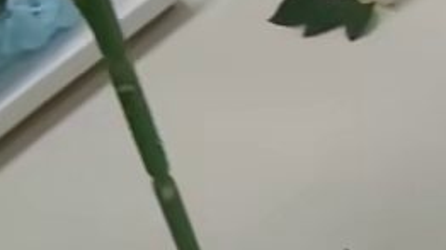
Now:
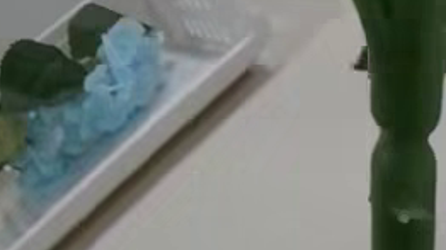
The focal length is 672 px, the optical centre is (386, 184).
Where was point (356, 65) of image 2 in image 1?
[272, 19]
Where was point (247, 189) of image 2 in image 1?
[164, 125]
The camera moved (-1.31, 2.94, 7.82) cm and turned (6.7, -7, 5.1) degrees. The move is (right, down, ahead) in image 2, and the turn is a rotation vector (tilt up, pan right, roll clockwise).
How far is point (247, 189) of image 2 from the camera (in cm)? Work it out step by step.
In image 1: (164, 125)
Lens distortion: small
Corrected for the turn = (164, 125) rotated by (-6.7, 7, -5.1) degrees = (252, 220)
Shift in y = 220 − 189 = 31 px
Pixels from centre = 220 − 184 = 36 px
Depth = (focal length × move down − pixels from centre × move ahead) / shift = (672 × 2.94 − 36 × 7.82) / 31 = (1975.68 − 281.52) / 31 = 1694.16 / 31 = 54.7 cm
